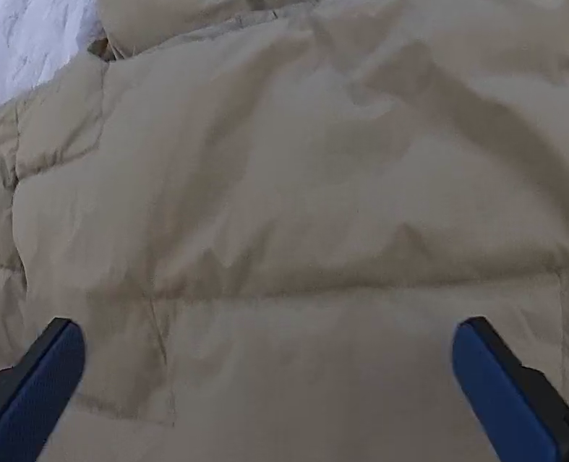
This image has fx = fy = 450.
- How far is the point at (79, 134) from where the picture was taken? No need to be exact.
- The point at (79, 134) sits about 19 cm away.
- The point at (176, 321) vs the point at (550, 212): is the first one farther from the camera?
- Yes
- Tell me how far into the scene the point at (203, 144) sits, measured from the camera. No need to be exact.
- Approximately 17 cm.
- Judge whether the point at (521, 302) lies more than 20 cm away from the camera.
- No
- Could you tell me how far apart the point at (203, 144) and the point at (363, 262) really are? No need to be exact.
- About 7 cm apart.
- Would the point at (477, 265) be more than 30 cm from the camera in this shot?
- No
- I'd like the distance from the camera to the point at (363, 262). No need to be exact.
- The point at (363, 262) sits about 14 cm away.
